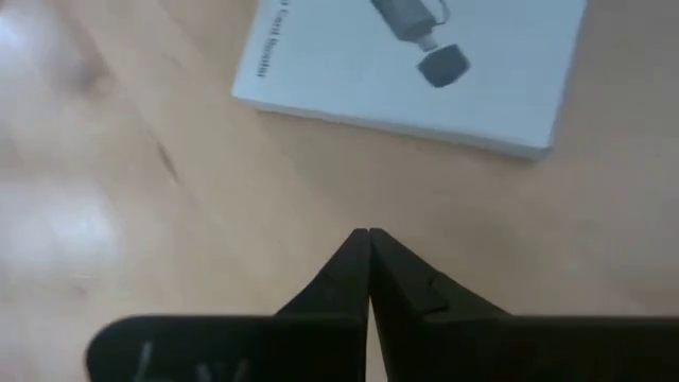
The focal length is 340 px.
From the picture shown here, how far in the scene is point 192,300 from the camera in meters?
0.151

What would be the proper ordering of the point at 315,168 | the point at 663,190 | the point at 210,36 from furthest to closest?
the point at 210,36 > the point at 315,168 > the point at 663,190

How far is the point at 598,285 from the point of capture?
0.321 ft

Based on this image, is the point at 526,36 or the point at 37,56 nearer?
the point at 526,36

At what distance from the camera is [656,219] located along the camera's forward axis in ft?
0.310

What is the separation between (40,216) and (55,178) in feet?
0.081

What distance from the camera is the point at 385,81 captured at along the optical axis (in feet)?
0.391

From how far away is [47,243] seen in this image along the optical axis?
0.650 ft

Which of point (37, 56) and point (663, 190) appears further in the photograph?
point (37, 56)

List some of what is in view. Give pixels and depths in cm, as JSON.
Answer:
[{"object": "white packet", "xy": [414, 64], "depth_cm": 11.6}]

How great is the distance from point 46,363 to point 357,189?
0.197m

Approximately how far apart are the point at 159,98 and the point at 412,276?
16.4cm

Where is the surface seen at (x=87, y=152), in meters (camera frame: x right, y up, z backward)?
(-0.142, 0.022, -0.195)

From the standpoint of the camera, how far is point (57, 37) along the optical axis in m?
0.222

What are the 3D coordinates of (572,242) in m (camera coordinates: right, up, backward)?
(0.070, -0.015, -0.102)

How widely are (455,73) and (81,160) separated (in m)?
0.205

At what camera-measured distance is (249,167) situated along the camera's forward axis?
0.150 meters

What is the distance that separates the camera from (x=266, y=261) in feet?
0.458
